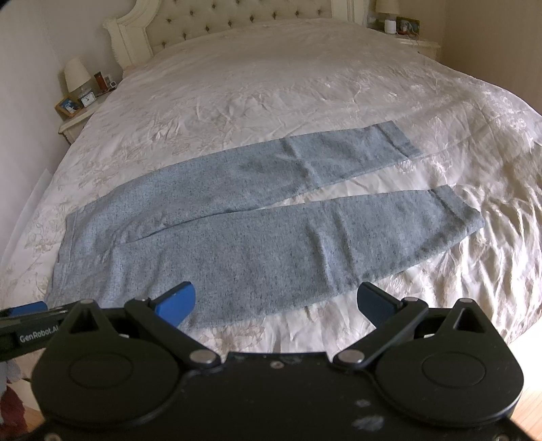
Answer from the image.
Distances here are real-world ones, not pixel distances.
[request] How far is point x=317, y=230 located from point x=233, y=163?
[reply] ~25.4 cm
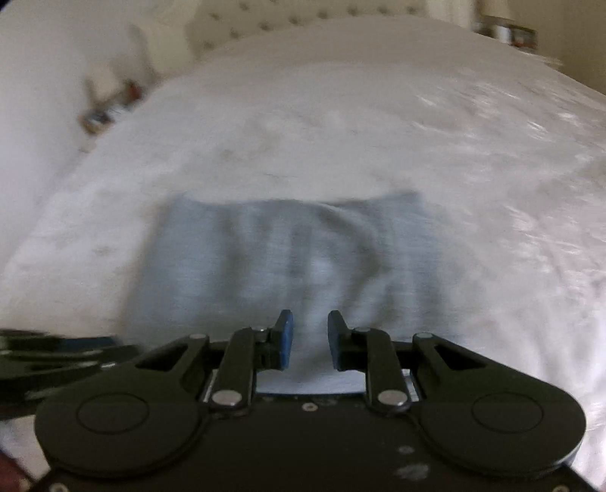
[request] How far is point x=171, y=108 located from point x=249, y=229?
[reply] ~76.9 cm
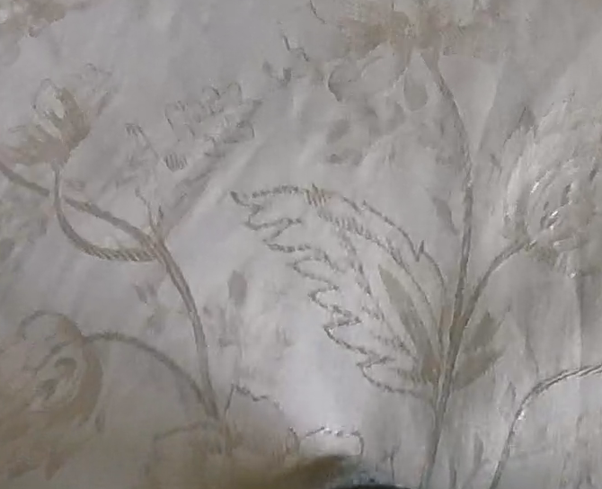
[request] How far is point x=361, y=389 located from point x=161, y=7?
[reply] ~20.0 cm
